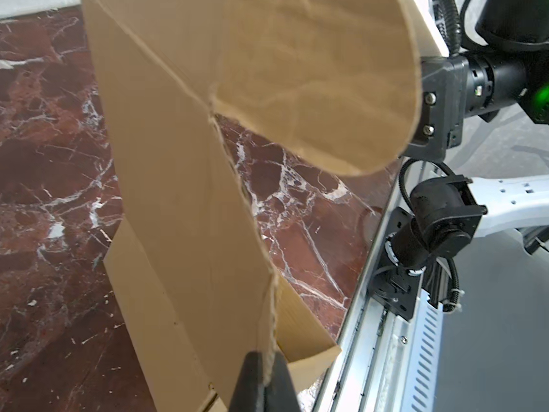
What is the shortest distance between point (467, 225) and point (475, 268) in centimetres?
22.7

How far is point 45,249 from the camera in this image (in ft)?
1.153

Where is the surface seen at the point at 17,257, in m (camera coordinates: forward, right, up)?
(0.337, -0.268, -0.049)

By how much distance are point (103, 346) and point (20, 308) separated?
0.086 meters

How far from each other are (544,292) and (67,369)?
766 millimetres

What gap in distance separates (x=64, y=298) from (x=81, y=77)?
0.351 m

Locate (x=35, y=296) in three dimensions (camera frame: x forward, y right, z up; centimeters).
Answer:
(32.5, -23.8, -8.3)

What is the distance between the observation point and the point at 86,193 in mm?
405

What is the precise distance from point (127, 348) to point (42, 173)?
0.232m

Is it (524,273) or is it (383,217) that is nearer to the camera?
(383,217)

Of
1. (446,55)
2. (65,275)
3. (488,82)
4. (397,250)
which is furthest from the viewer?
(397,250)

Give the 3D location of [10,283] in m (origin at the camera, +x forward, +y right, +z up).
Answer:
(0.323, -0.262, -0.071)

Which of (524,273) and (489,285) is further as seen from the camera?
(524,273)

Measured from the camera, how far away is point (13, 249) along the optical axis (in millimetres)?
341

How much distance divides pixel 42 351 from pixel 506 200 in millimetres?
534

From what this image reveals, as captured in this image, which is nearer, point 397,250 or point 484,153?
point 397,250

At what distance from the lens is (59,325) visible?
12.57 inches

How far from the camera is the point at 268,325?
8.9 cm

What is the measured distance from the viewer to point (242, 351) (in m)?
0.113

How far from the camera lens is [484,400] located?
44.8 cm

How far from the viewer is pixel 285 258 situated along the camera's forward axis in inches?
18.23

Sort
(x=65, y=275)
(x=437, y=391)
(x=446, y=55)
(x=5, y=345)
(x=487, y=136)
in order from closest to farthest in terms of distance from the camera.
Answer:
(x=446, y=55) → (x=5, y=345) → (x=65, y=275) → (x=437, y=391) → (x=487, y=136)

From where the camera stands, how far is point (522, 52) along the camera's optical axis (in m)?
0.272
